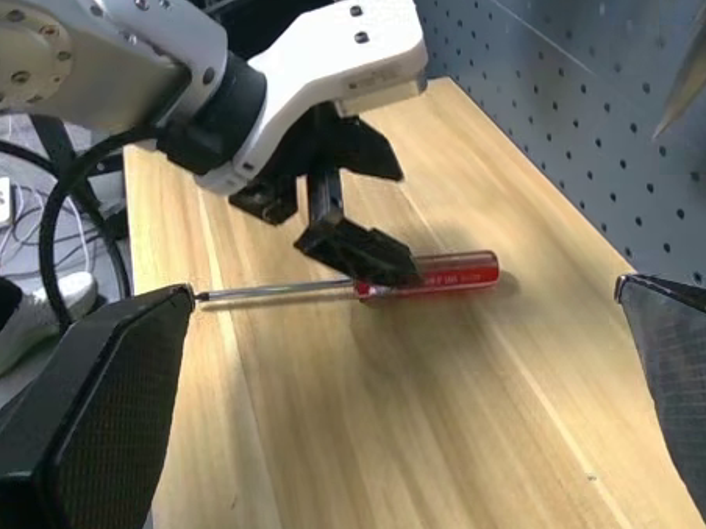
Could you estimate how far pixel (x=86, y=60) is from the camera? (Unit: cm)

21.5

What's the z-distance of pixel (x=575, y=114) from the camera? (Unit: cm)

37.9

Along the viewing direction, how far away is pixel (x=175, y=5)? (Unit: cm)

24.3

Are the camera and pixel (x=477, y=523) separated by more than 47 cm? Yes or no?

No

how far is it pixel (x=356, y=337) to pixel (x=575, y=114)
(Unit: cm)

19.4

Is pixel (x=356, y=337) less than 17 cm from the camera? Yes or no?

No

